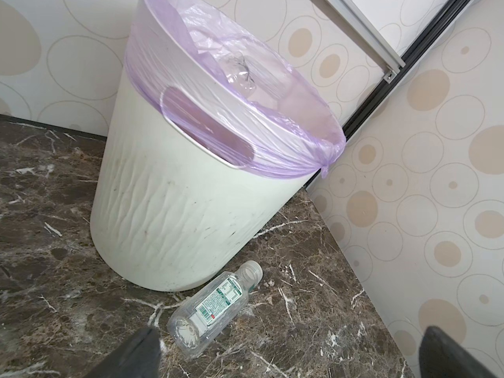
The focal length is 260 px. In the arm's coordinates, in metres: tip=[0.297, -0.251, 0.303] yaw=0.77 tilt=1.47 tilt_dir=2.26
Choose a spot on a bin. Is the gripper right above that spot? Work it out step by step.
Bin: at (221, 138)
Going straight down, the gripper lands: below the image
Error right in the image ≈ -0.046 m
Error up in the image ≈ 0.163 m
Image right, in the arm's axes = (cos(yaw), sin(yaw)) = (cos(0.77), sin(0.77)) = (0.718, 0.696)
Image up, in the arm's axes = (-sin(yaw), cos(yaw)) = (-0.696, 0.718)
Move = error right * image right + error up * image up = -0.046 * (0.718, 0.696) + 0.163 * (-0.696, 0.718) = (-0.146, 0.085) m
New position = tip + move = (0.297, -0.251) + (-0.146, 0.085) = (0.151, -0.166) m
Length of the move = sqrt((-0.146)^2 + 0.085^2) = 0.169 m
Lined up (within 0.02 m)? 0.169 >= 0.02, so no
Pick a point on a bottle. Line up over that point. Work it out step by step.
Bottle: at (206, 313)
Going straight down, the gripper lands: below the image
Error right in the image ≈ 0.044 m
Error up in the image ≈ 0.148 m
Image right, in the arm's axes = (cos(yaw), sin(yaw)) = (cos(0.77), sin(0.77)) = (0.718, 0.696)
Image up, in the arm's axes = (-sin(yaw), cos(yaw)) = (-0.696, 0.718)
Move = error right * image right + error up * image up = 0.044 * (0.718, 0.696) + 0.148 * (-0.696, 0.718) = (-0.071, 0.137) m
New position = tip + move = (0.297, -0.251) + (-0.071, 0.137) = (0.226, -0.114) m
Length of the move = sqrt((-0.071)^2 + 0.137^2) = 0.154 m
Already lined up (within 0.02 m)? 0.154 >= 0.02, so no
